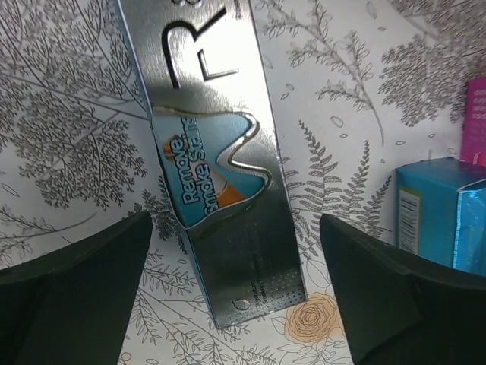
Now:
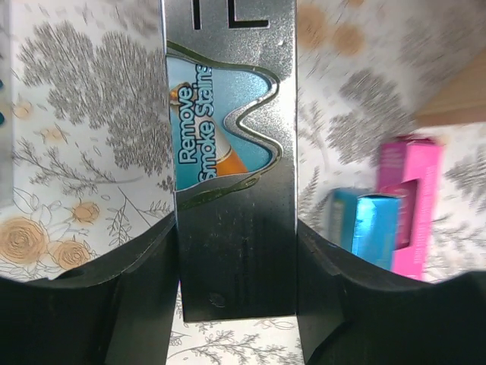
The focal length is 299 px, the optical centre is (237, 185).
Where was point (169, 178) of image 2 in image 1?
[138, 206]
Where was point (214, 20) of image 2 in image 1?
moved
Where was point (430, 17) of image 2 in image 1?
out of view
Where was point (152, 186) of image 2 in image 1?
hidden
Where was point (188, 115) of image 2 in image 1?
moved
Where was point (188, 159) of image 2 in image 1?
moved
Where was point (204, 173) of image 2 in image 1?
moved
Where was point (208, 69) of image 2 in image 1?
moved
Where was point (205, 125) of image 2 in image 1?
moved
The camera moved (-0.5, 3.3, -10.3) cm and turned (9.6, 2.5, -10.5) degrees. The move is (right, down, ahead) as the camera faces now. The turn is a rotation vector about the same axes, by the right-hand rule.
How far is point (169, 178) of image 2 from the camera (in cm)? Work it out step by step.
Match in image 1: (138, 206)
Lens distortion: small
Without the rotation = (138, 206) rotated by (-9.6, -2.5, 10.5) degrees = (114, 237)
Shift in y = 237 - 178 = 59 px
Pixels from centre = 237 - 185 = 52 px
Depth = (focal length × move down - pixels from centre × move ahead) / shift = (299 × 3.3 - 52 × (-10.3)) / 59 = (986.7 - (-535.6)) / 59 = 1522.3 / 59 = 25.8 cm
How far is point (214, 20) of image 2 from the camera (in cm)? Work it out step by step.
Match in image 1: it moved, so can't triangulate
Depth by eye ≈ 10.6 cm
